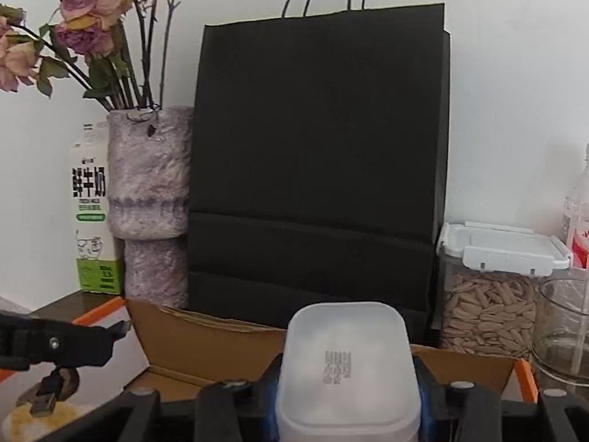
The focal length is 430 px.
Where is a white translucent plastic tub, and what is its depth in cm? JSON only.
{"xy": [348, 366], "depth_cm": 11.1}
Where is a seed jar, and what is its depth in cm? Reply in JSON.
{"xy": [491, 309], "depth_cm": 35.3}
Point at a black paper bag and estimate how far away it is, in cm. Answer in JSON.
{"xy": [320, 166], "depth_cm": 36.8}
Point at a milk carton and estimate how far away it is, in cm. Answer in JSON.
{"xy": [91, 206], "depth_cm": 48.2}
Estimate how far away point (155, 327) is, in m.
0.333
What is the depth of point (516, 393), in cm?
24.9
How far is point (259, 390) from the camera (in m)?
0.106
